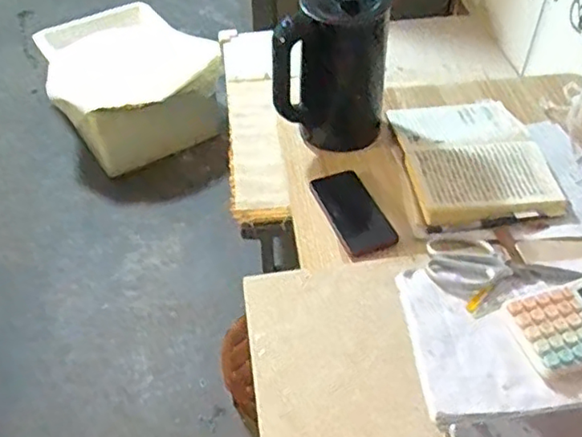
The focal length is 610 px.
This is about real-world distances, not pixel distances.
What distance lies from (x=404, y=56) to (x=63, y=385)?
1339mm

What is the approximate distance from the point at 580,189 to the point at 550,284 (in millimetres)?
214

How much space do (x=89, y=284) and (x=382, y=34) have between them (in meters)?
1.278

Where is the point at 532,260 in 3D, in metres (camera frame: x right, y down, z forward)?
(0.331, 0.058, 0.831)

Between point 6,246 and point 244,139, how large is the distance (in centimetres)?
100.2

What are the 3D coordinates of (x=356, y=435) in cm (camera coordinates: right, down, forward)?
(7.3, 24.0, 67.4)

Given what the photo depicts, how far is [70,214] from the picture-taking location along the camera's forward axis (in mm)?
2197

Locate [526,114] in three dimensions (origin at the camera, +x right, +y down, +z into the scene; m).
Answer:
(0.422, -0.187, 1.090)

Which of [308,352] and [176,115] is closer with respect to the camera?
[308,352]

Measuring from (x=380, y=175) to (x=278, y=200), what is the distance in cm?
41.5

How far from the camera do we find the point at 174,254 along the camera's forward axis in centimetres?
187.2

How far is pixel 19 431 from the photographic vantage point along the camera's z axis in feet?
5.215

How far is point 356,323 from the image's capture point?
762 millimetres

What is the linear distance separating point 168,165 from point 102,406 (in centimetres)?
93.8

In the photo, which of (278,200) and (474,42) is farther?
(474,42)

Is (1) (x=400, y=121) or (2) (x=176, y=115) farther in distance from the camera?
(2) (x=176, y=115)

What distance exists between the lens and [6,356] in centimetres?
170.5

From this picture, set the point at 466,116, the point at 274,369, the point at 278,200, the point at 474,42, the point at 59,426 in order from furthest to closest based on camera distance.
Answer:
the point at 474,42 → the point at 59,426 → the point at 278,200 → the point at 466,116 → the point at 274,369

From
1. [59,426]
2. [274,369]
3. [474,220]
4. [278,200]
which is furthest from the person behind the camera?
[59,426]

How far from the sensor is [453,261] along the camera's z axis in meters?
0.825

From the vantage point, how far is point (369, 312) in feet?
2.523

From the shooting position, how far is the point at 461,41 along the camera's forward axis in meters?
1.821

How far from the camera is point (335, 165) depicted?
99.4 cm
